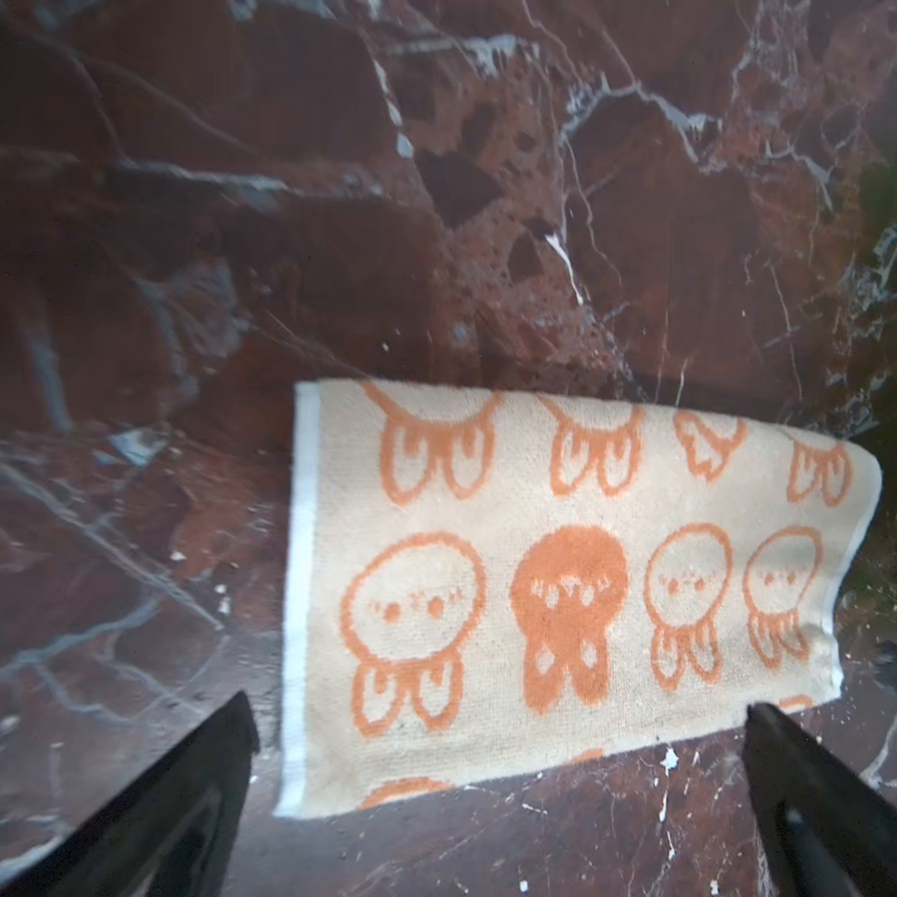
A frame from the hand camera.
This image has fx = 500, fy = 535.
Should the robot move its gripper left or right to line up with the towel at (566, 574)? right
i'm wondering: would 0.18 m forward take the fingertips past the towel at (566, 574)? yes
